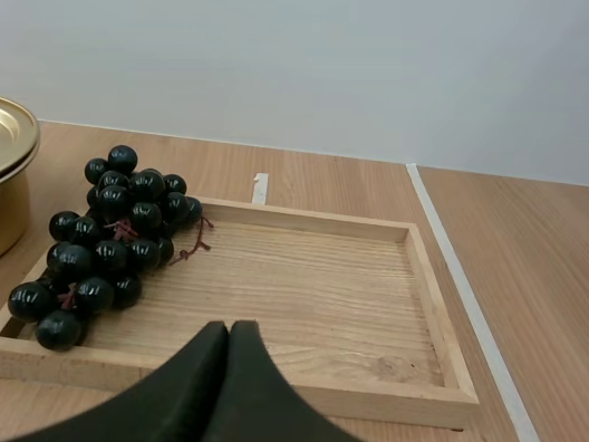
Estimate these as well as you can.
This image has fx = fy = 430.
How far is point (145, 204) from where the picture was taken? Answer: 27.6 centimeters
Checking: how far is point (37, 279) from my camera right now? Answer: 25.1 centimeters
What is the distance between the camera and the tray at (290, 296)? Answer: 29.1 centimeters
